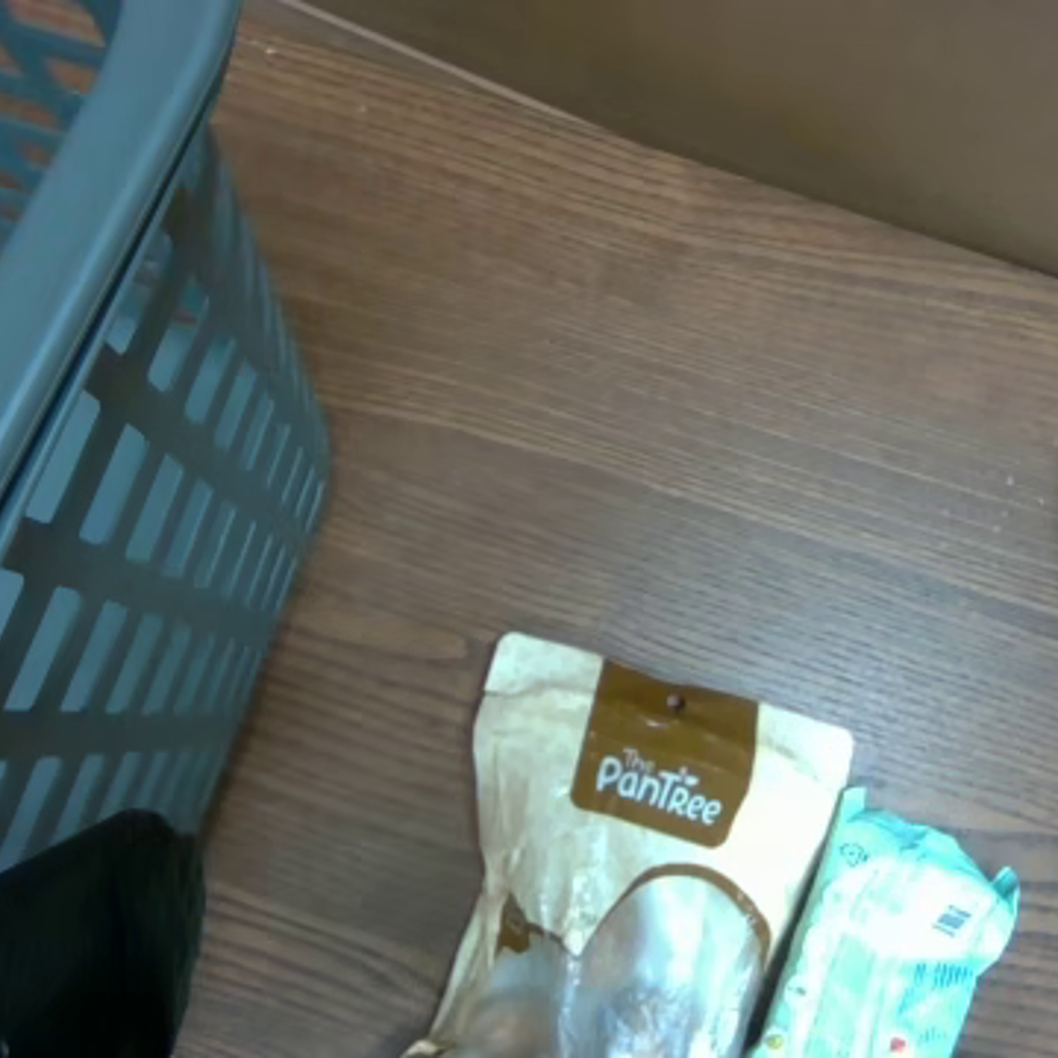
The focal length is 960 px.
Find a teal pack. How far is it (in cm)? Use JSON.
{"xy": [909, 921], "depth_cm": 37.3}
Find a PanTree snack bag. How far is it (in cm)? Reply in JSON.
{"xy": [659, 783], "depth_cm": 36.8}
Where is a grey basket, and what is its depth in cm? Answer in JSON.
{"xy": [19, 442], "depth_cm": 14.9}
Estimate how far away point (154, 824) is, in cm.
9.2
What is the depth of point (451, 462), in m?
0.424
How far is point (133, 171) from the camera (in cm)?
15.7
